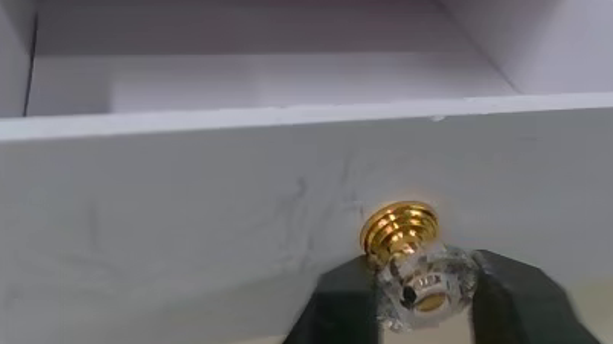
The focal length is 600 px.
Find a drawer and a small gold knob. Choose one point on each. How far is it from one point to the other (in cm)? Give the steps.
Drawer: at (141, 145), depth ~ 7.8 cm
Small gold knob: at (398, 229), depth ~ 9.7 cm
Difference in the image plane ~ 3.6 cm
Depth difference = 9.7 - 7.8 = 1.9 cm
Distance = sqrt(difference in the image plane**2 + depth difference**2) = sqrt(3.6**2 + 1.9**2) = 4.1 cm
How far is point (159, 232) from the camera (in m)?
0.089
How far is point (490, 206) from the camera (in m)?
0.105
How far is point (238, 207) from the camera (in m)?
0.090
